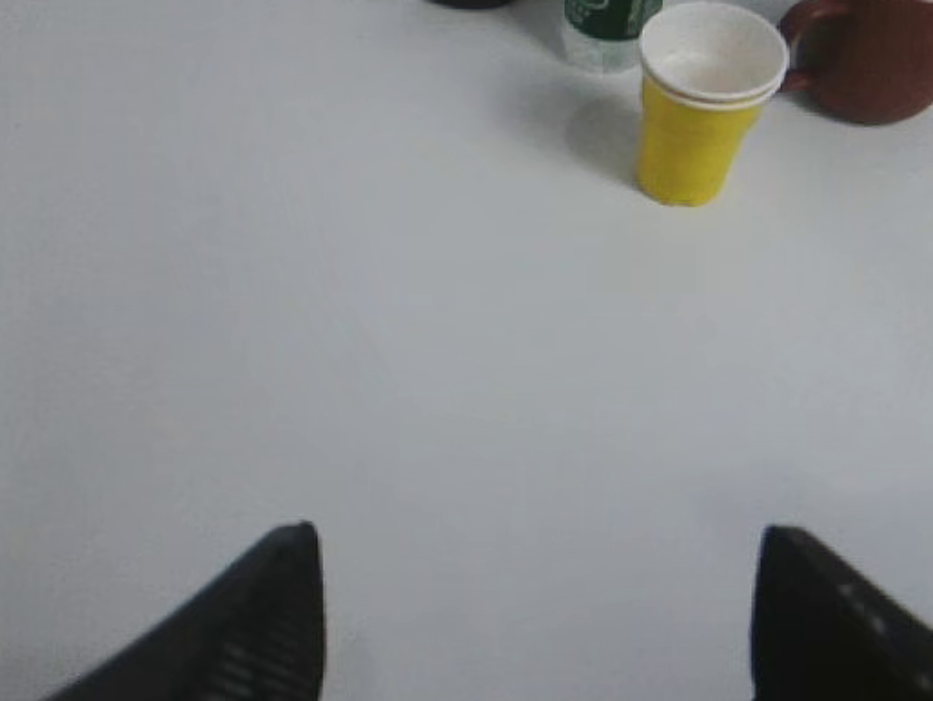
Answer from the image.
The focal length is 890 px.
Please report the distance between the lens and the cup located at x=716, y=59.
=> Approximately 18.3 inches
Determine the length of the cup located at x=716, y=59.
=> Approximately 3.8 inches
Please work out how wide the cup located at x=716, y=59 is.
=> Approximately 2.2 inches
